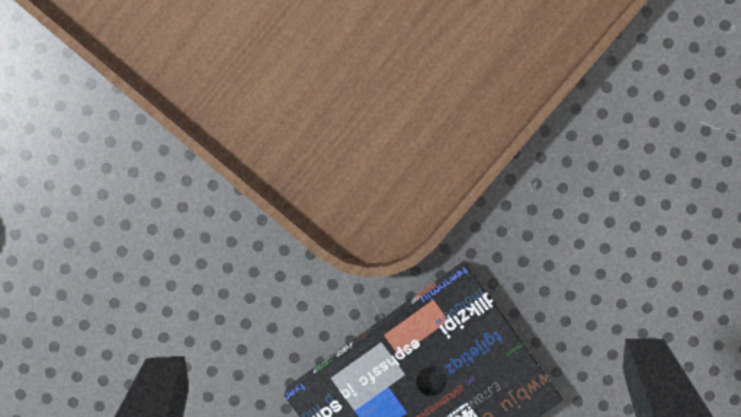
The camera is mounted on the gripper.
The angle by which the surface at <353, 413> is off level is 0°.
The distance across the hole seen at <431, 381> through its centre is 1 cm.
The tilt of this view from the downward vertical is 4°.
